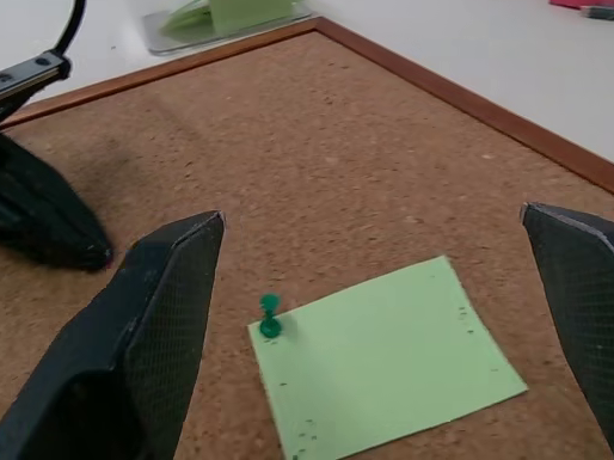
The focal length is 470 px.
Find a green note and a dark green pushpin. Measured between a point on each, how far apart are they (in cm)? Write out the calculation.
Green note: at (387, 359), depth ≈ 14.8 cm
Dark green pushpin: at (270, 327), depth ≈ 15.7 cm
Difference across the image ≈ 3.9 cm
Depth difference = 15.7 - 14.8 = 0.9 cm
Straight-line distance = √(difference across the image² + depth difference²) = √(3.9² + 0.9²) = 4.0 cm
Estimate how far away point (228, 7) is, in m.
0.376
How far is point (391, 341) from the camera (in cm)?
15.3
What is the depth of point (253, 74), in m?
0.308
